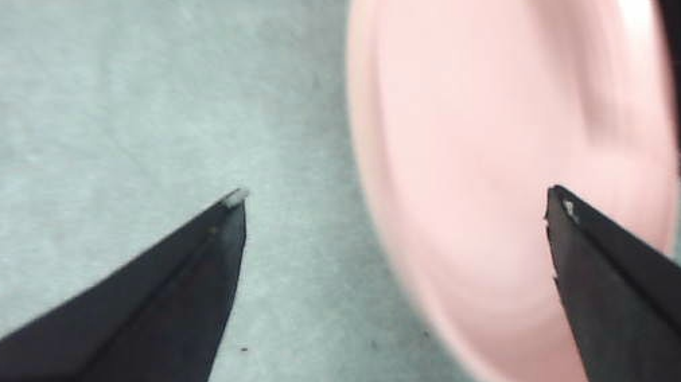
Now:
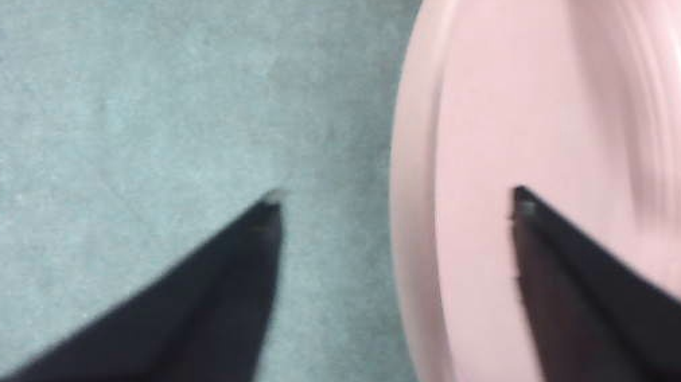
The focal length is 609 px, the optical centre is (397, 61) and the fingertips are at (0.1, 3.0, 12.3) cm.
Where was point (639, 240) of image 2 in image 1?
[591, 156]
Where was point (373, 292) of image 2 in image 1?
[360, 225]
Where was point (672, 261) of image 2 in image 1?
[623, 175]
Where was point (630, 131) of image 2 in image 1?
[580, 62]
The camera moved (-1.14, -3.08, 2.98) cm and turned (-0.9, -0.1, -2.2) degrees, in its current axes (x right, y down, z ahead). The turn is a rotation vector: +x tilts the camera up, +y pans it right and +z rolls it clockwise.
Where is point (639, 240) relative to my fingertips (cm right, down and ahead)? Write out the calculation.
In image 1: (591, 156)
Lens distortion: small
With the camera's turn undone = (591, 156) rotated by (0.9, 0.1, 2.2) degrees = (588, 154)
Parallax in y = 154 - 240 = -86 px
Pixels from centre = 154 - 61 = 93 px
Depth = (focal length * move down - pixels from centre * move ahead) / parallax = (609 * (-3.08) - 93 * 2.98) / (-86) = (-1875.72 - 277.14) / (-86) = -2152.86 / (-86) = 25.0 cm
Right of the camera = (x - centre x) * depth / focal length = (639 - 397) * 25.0 / 609 = 9.9 cm
Down from the camera = (y - centre y) * depth / focal length = (240 - 61) * 25.0 / 609 = 7.3 cm
From the fingertips = (right, down, depth) - fingertips = (9.9, 7.3, 25.0) - (0.1, 3.0, 12.3) = (9.8, 4.3, 12.7) cm
Would the fingertips close on that exact spot? no
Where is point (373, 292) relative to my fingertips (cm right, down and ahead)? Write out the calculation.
In image 1: (360, 225)
Lens distortion: small
With the camera's turn undone = (360, 225) rotated by (0.9, 0.1, 2.2) degrees = (355, 213)
Parallax in y = 213 - 292 = -79 px
Pixels from centre = 213 - 61 = 152 px
Depth = (focal length * move down - pixels from centre * move ahead) / parallax = (609 * (-3.08) - 152 * 2.98) / (-79) = (-1875.72 - 452.96) / (-79) = -2328.68 / (-79) = 29.5 cm
Right of the camera = (x - centre x) * depth / focal length = (373 - 397) * 29.5 / 609 = -1.2 cm
Down from the camera = (y - centre y) * depth / focal length = (292 - 61) * 29.5 / 609 = 11.2 cm
From the fingertips = (right, down, depth) - fingertips = (-1.2, 11.2, 29.5) - (0.1, 3.0, 12.3) = (-1.3, 8.2, 17.2) cm
Would the fingertips close on that exact spot? no
